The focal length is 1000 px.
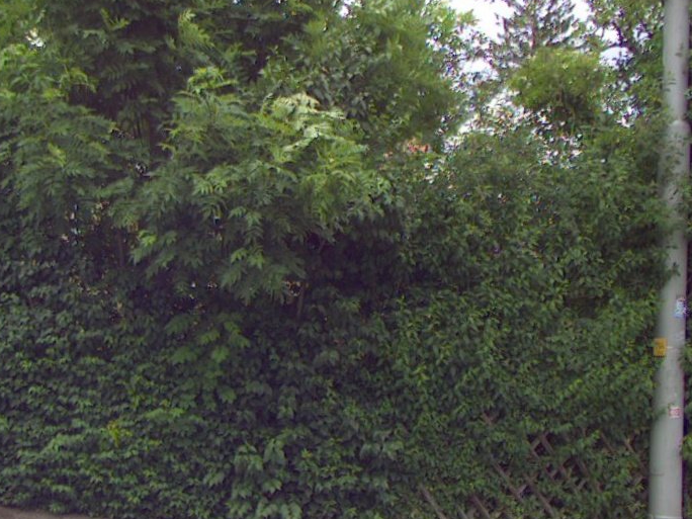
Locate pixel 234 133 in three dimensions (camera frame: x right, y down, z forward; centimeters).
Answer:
(-87, -93, 775)

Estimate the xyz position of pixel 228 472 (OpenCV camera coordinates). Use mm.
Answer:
(-967, 1709, 8224)

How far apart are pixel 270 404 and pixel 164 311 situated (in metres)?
1.19

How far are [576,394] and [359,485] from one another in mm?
1968

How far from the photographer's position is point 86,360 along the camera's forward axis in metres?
8.29

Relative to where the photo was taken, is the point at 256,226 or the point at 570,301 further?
the point at 570,301

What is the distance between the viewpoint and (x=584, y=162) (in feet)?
30.2

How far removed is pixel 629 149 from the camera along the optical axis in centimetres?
967

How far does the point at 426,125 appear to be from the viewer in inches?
361

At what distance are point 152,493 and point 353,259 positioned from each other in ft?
8.60

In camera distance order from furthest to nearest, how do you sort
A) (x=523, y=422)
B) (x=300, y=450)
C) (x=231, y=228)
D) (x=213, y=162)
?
1. (x=523, y=422)
2. (x=300, y=450)
3. (x=231, y=228)
4. (x=213, y=162)

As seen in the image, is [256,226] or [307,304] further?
[307,304]

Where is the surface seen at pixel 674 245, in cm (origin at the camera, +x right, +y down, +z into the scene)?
(274, -8, 950)

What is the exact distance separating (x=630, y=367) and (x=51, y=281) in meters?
5.02

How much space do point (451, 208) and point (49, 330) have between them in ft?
11.8

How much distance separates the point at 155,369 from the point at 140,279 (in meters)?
0.85

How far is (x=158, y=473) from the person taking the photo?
27.2 ft

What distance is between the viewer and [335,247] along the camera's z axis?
8568mm

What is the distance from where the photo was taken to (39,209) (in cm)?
869

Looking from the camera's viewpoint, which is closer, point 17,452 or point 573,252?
point 17,452

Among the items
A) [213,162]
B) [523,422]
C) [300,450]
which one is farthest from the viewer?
[523,422]

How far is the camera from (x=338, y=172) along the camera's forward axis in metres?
7.06

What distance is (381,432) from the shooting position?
8.38 m
